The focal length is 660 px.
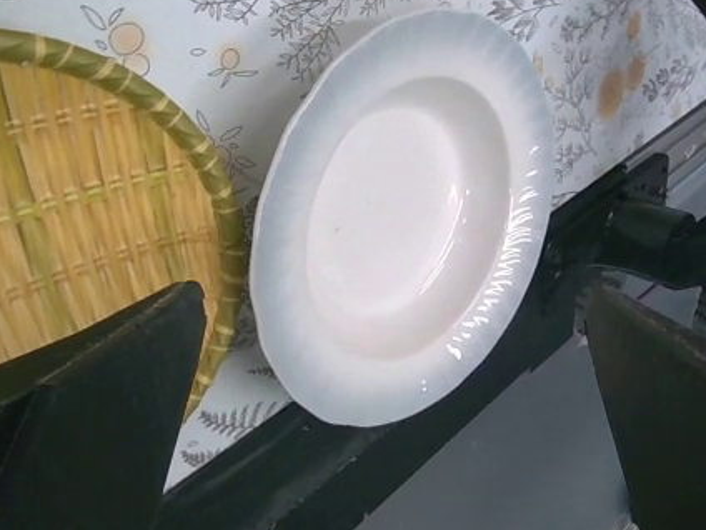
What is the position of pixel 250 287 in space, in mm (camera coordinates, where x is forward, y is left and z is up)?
(259, 39, -8)

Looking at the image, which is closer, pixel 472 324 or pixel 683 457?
pixel 683 457

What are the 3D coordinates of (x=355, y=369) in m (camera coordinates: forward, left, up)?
(0.325, -0.002, -0.051)

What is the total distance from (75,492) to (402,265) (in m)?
0.275

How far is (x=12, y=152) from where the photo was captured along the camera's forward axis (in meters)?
0.212

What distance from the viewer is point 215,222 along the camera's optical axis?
0.262m

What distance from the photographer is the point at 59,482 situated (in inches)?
3.68

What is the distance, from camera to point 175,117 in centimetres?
23.2

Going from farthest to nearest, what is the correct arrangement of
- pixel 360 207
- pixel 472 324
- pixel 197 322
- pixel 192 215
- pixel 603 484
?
pixel 603 484, pixel 472 324, pixel 360 207, pixel 192 215, pixel 197 322

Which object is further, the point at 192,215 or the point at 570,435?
the point at 570,435

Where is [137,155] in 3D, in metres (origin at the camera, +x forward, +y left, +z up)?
(0.235, 0.076, 0.039)

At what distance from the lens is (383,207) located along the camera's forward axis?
0.340m

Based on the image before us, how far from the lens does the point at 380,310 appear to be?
356 mm

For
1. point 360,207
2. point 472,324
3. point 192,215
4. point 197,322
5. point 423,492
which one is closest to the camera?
point 197,322

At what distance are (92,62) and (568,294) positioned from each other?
419 mm

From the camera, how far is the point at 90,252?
24.2cm

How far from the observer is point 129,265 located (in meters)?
0.252

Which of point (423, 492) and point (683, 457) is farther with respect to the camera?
point (423, 492)

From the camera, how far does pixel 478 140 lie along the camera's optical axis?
35.3 cm

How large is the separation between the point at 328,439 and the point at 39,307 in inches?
7.55

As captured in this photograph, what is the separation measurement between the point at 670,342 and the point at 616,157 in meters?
0.455

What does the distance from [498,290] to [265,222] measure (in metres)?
0.179

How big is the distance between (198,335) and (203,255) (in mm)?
118
